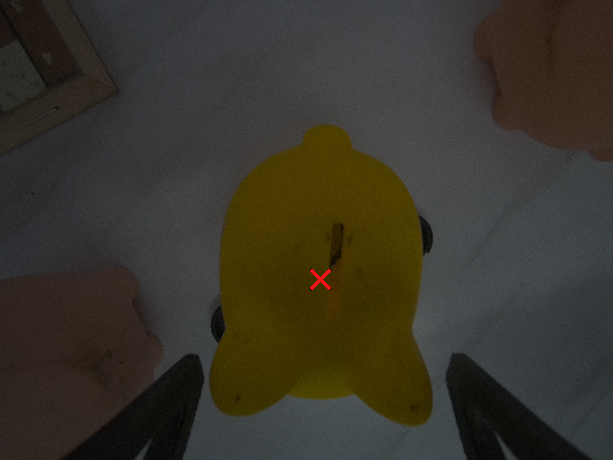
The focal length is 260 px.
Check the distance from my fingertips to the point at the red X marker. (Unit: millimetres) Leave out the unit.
34
